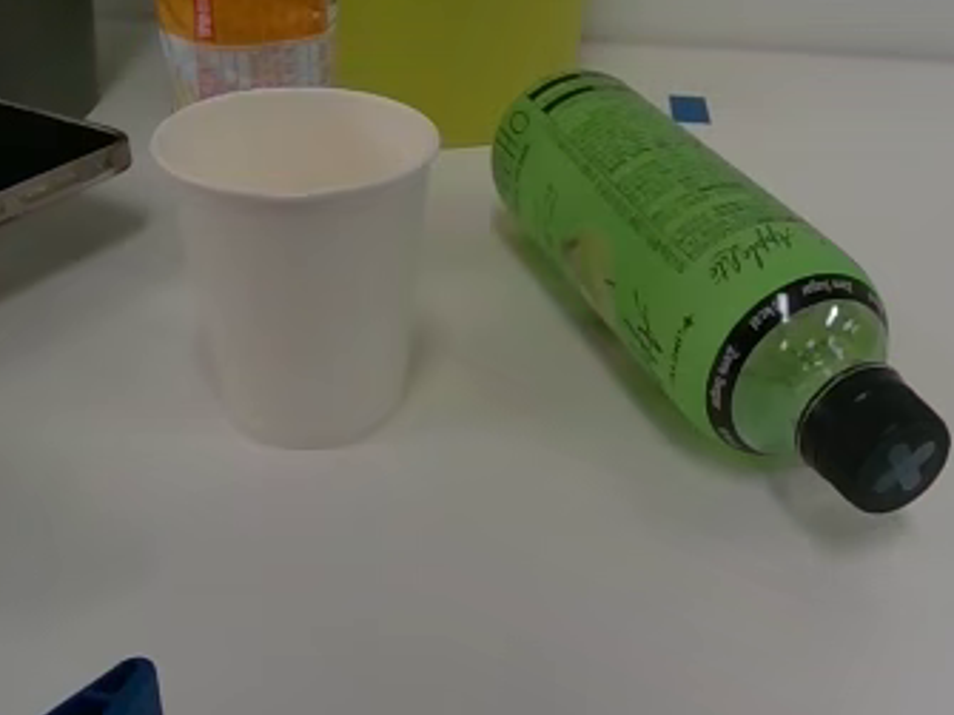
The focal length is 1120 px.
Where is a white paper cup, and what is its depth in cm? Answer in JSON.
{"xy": [303, 243], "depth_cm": 26.6}
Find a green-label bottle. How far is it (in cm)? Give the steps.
Pixel: (744, 317)
Edge pixels: (646, 368), (797, 217)
Span in pixels = √((797 - 646)² + (368 - 217)²) = 214 px
True span ≈ 5.9 cm
Distance = focal length × true span / span in pixels = 1120 × 5.9 / 214 = 30.9 cm
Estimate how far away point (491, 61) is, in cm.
48.6
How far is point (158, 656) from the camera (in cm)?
24.5
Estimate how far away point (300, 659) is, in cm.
24.7
